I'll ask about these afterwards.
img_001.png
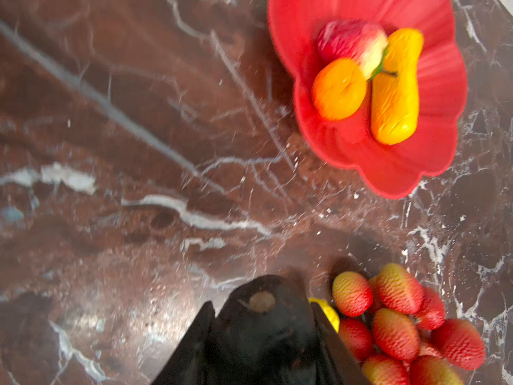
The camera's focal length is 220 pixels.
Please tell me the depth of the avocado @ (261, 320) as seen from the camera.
0.068 m.
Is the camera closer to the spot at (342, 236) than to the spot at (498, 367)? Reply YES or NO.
YES.
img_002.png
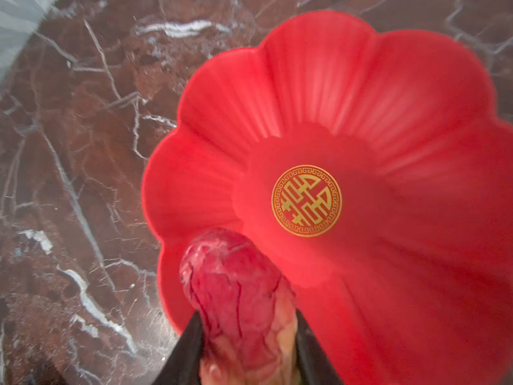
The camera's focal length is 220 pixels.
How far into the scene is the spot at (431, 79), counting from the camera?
0.152 m.
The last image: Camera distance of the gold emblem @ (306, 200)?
0.193 m.
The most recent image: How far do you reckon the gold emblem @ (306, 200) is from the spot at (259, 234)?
0.051 m.
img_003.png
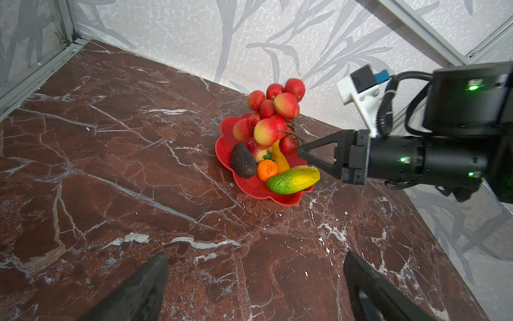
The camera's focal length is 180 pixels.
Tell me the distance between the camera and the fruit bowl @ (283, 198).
0.383 m.
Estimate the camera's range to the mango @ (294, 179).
0.378 m.
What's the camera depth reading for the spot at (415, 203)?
0.729 m.
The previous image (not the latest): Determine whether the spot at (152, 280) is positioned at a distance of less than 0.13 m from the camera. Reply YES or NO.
NO.
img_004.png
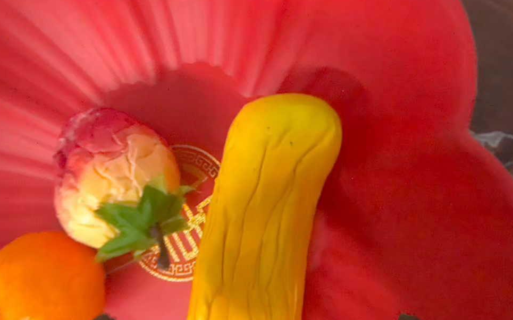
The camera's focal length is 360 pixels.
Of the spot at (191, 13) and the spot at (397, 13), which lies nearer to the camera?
The spot at (397, 13).
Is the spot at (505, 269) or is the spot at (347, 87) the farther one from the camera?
The spot at (347, 87).
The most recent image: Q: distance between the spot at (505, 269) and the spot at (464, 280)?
0.012 m.
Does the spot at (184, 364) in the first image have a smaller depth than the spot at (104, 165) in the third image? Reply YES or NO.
YES.
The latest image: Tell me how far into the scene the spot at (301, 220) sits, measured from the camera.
0.132 m.
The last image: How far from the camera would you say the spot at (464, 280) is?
0.111 m.
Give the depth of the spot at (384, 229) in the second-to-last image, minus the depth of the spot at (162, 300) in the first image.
0.354 m.
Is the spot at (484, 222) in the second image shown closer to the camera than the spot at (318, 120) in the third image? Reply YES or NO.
YES.
